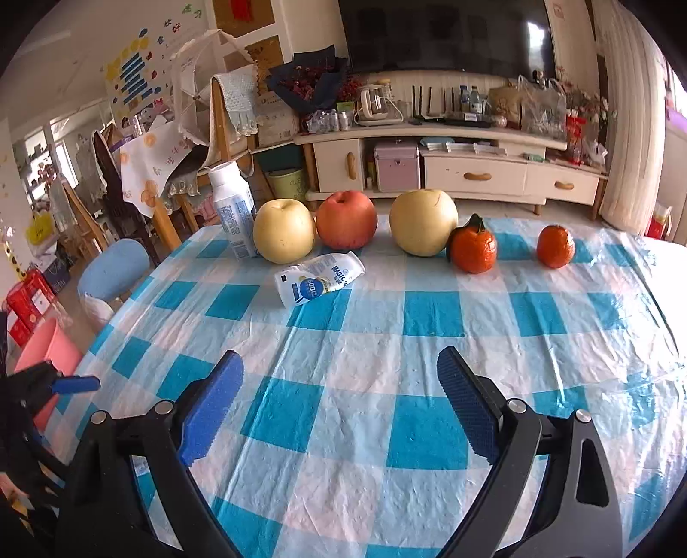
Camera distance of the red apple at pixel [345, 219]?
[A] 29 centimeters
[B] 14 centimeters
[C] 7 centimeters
A
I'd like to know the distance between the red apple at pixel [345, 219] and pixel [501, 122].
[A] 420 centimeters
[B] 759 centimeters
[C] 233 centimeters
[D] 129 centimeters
D
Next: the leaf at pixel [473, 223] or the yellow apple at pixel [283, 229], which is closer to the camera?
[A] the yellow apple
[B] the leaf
B
